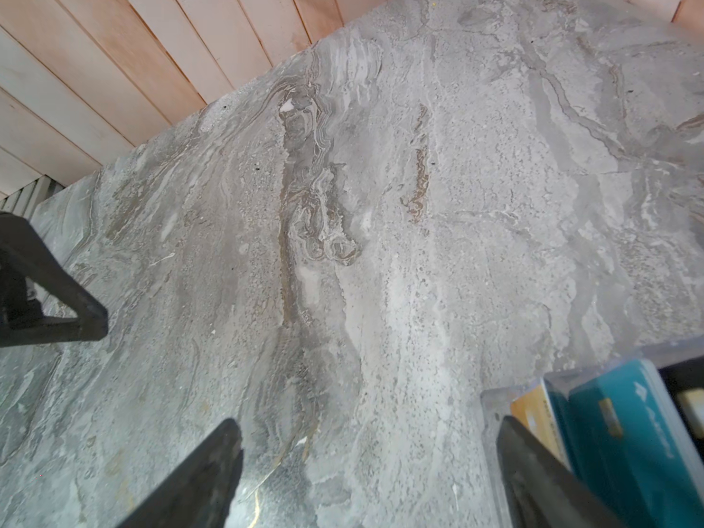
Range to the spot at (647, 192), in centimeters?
18.4 cm
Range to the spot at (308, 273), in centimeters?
25.0 cm
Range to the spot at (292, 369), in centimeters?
21.8 cm
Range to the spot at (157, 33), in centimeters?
42.9 cm
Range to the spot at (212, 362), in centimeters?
24.5 cm
